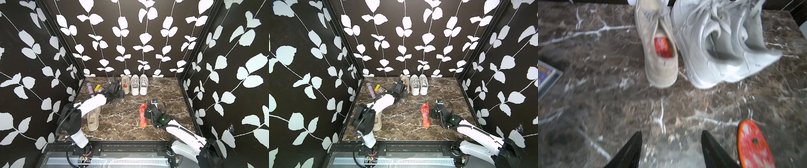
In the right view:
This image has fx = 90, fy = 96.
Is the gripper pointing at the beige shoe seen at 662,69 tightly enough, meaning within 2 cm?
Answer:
no
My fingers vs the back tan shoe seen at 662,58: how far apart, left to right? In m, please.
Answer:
0.014 m left
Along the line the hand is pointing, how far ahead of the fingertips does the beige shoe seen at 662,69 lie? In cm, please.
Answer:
10.4 cm
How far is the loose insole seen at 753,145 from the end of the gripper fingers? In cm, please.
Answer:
25.5 cm
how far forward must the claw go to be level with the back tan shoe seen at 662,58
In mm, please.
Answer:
102 mm
